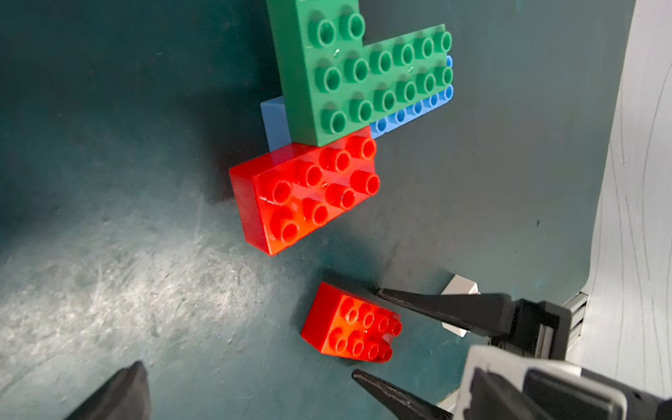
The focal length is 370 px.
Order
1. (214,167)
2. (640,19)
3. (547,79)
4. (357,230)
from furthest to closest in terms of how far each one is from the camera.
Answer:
(640,19)
(547,79)
(357,230)
(214,167)

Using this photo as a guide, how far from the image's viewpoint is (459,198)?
1.008 ft

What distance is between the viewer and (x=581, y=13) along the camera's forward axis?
0.413 meters

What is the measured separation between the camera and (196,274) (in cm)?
16.1

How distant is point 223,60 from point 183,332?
11.0 cm

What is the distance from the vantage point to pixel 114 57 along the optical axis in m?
0.121

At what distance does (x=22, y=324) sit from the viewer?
12.1cm

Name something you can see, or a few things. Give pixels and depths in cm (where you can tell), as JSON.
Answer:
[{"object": "red brick", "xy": [301, 194], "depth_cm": 14.4}, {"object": "white square brick", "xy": [460, 288]}]

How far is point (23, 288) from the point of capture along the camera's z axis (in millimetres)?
119

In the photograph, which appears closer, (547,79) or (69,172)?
(69,172)

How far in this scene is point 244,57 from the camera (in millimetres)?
154

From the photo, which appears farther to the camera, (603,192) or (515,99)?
(603,192)

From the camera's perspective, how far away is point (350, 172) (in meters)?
0.159

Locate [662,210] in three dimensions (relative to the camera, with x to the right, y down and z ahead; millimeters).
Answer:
(486, -1, 595)

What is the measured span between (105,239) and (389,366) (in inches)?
8.64

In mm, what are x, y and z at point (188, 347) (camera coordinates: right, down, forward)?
(-67, 57, 166)

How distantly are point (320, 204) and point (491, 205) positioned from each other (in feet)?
0.818

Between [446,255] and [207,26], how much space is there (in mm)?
243
